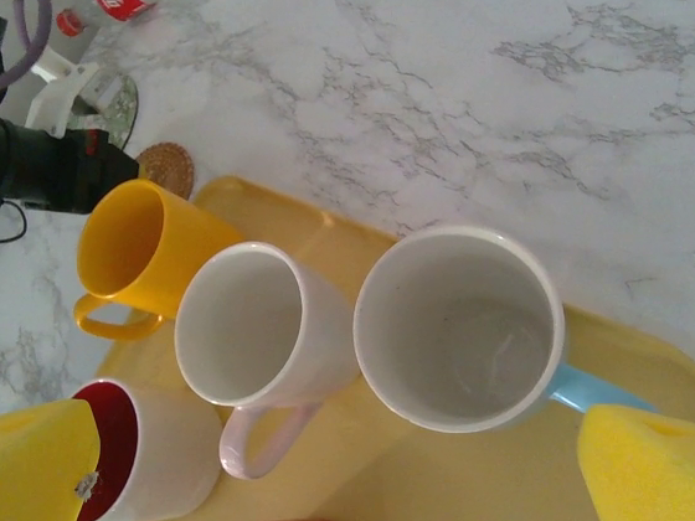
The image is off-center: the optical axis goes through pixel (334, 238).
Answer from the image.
Output the position of the pink handle relative to the camera: x, y, z in cm, axes x right, y down, z forward. -4.6, 9.1, 23.6
